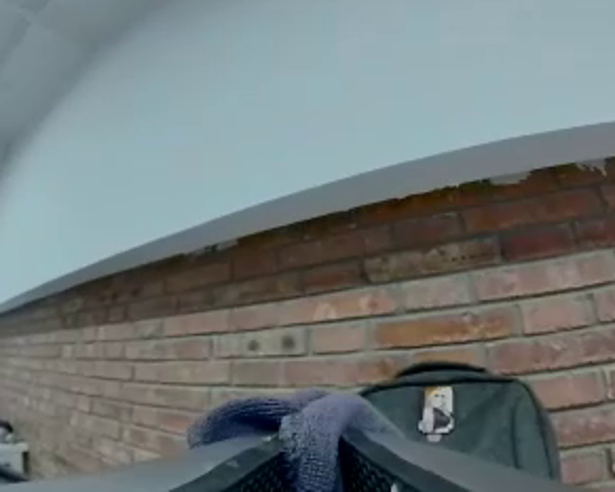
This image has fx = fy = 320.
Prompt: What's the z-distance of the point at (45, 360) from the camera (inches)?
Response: 43.7 in.

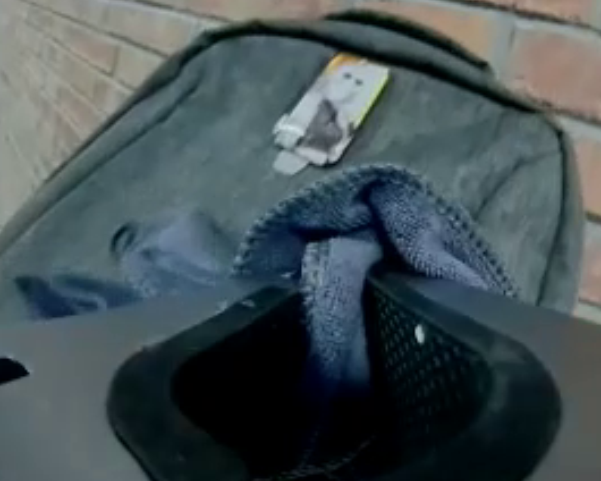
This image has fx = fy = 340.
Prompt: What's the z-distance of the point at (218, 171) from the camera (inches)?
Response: 7.2 in.

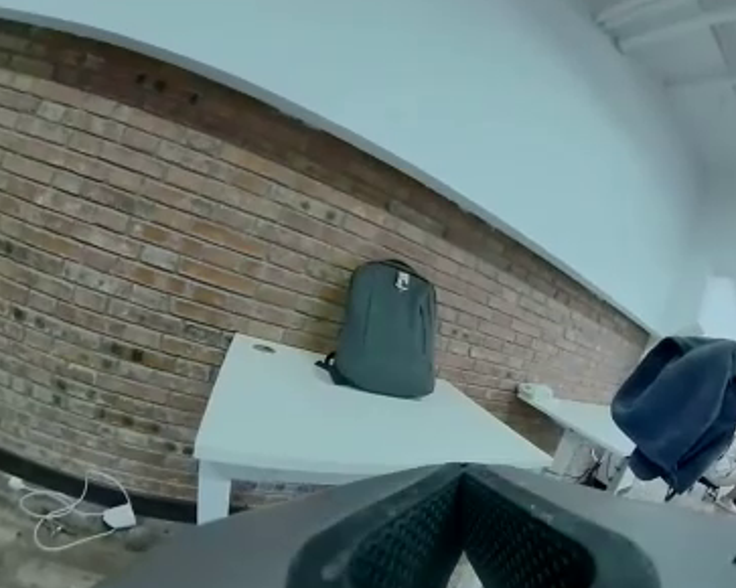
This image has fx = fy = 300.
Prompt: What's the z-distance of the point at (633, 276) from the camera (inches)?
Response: 52.8 in.

